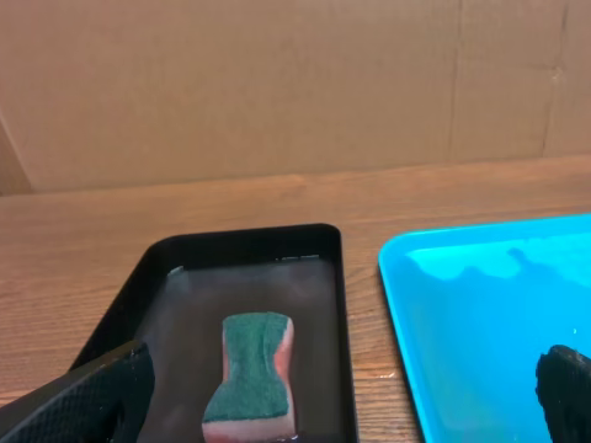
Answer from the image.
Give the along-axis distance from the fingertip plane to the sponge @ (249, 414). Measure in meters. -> 0.095 m.
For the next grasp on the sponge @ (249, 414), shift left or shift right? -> Left, as far as I can tell.
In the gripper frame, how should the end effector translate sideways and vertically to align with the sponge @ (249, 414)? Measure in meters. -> Move the gripper 0.059 m to the left and 0.138 m down.
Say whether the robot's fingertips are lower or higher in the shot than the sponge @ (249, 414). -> In the shot, the robot's fingertips appear higher than the sponge @ (249, 414).
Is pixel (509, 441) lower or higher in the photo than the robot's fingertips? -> Pixel (509, 441) is lower in the photo.
